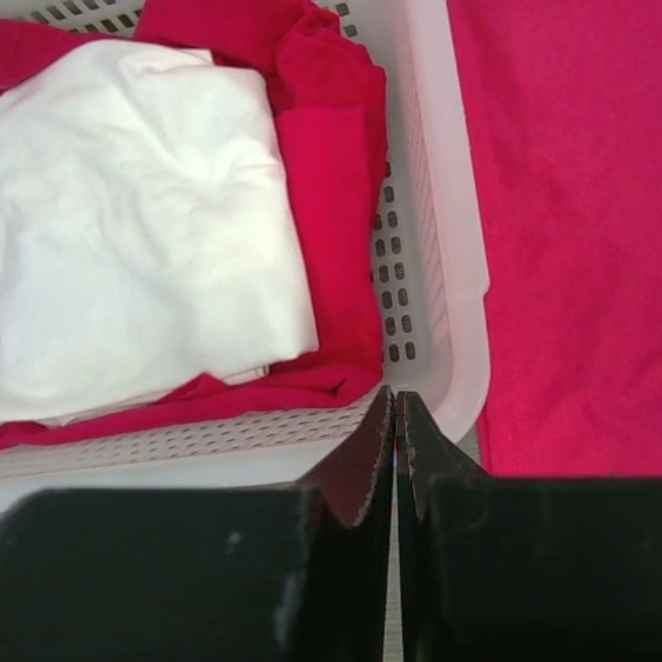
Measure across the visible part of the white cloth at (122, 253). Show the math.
True size ≈ 18.7 cm
Edges: (79, 48), (153, 399)
Apparent size = √((153 - 79)² + (399 - 48)²) = 359 px
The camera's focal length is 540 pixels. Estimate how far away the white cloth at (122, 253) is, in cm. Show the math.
Distance from the camera = focal length × true size / apparent size = 540 × 18.7 / 359 = 28.1 cm
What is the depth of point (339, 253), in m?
0.284
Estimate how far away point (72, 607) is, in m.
0.030
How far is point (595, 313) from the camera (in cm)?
29.8
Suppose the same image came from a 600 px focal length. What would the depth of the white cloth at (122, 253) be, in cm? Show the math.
Distance from the camera = focal length × true size / apparent size = 600 × 18.7 / 359 = 31.3 cm
